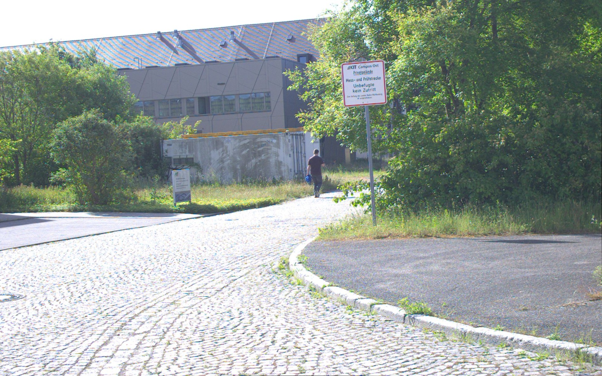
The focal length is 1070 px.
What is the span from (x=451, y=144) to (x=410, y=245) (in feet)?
13.1

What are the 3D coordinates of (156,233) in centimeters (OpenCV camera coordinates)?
(-306, 106, 2308)

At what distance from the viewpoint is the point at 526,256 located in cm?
1368

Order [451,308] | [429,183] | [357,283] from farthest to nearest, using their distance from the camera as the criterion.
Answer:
[429,183]
[357,283]
[451,308]

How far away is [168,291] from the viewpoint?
1280 cm

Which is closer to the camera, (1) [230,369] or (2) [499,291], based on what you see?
(1) [230,369]

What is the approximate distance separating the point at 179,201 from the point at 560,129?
17984mm

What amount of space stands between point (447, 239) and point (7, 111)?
4143 centimetres

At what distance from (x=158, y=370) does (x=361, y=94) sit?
10880mm

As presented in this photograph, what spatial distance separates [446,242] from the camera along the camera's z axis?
16499 mm

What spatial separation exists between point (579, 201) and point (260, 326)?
942 cm

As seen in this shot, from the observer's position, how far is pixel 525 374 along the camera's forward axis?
717 cm

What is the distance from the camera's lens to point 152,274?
14685 millimetres

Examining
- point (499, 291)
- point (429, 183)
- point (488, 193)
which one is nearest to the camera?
point (499, 291)

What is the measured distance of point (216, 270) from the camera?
48.9 ft

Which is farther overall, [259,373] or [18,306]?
[18,306]

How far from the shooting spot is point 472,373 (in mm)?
7303

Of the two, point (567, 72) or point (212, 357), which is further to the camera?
point (567, 72)

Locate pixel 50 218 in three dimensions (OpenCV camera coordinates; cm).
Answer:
(-690, 95, 2984)

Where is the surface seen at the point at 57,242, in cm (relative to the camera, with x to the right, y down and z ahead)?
(-498, 118, 2216)

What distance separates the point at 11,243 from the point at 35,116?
29.4 meters

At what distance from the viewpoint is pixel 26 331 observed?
10.1 m

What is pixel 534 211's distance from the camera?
58.3 feet
